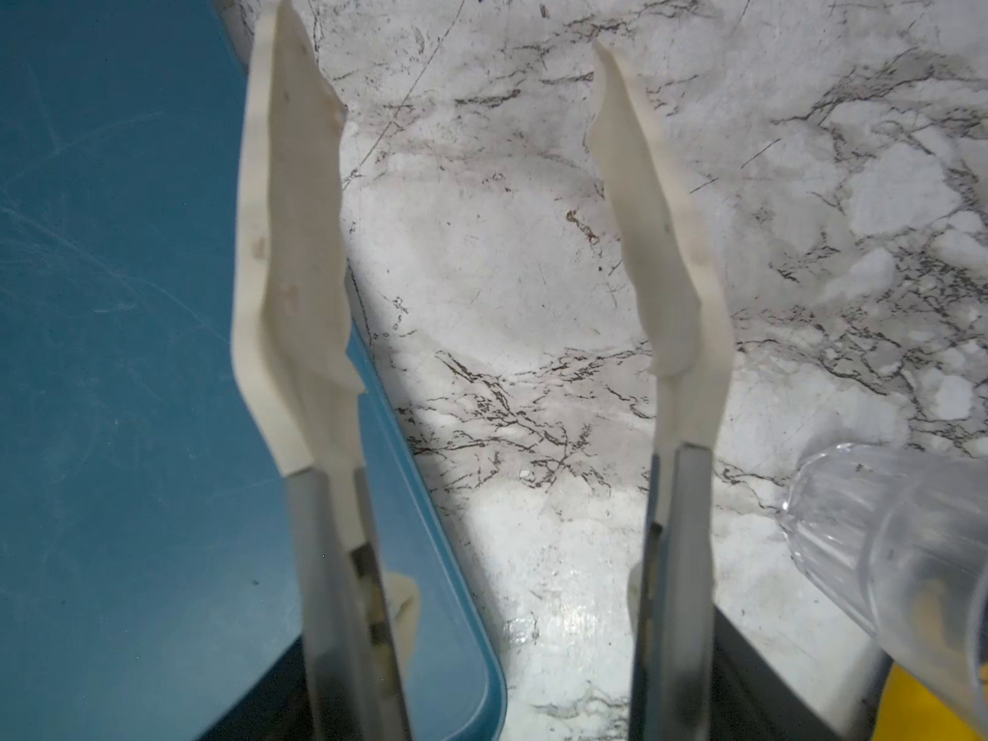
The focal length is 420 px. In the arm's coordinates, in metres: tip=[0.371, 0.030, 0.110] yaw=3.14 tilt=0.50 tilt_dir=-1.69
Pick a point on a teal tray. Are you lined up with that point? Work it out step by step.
Teal tray: pixel (78, 322)
Where the gripper would land: (506, 480)
Error right in the picture ≈ -0.178 m
Error up in the picture ≈ 0.067 m
Picture right, in the arm's axes = (cos(yaw), sin(yaw)) = (cos(3.14), sin(3.14)) = (-1.000, 0.002)
Picture up, in the arm's axes = (-sin(yaw), cos(yaw)) = (-0.002, -1.000)
Move = error right * picture right + error up * picture up = -0.178 * (-1.000, 0.002) + 0.067 * (-0.002, -1.000) = (0.178, -0.067) m
New position = tip + move = (0.371, 0.030) + (0.178, -0.067) = (0.549, -0.037) m
Length of the move = sqrt(0.178^2 + (-0.067)^2) = 0.190 m
Lined up (within 0.02 m)? 0.190 >= 0.02, so no
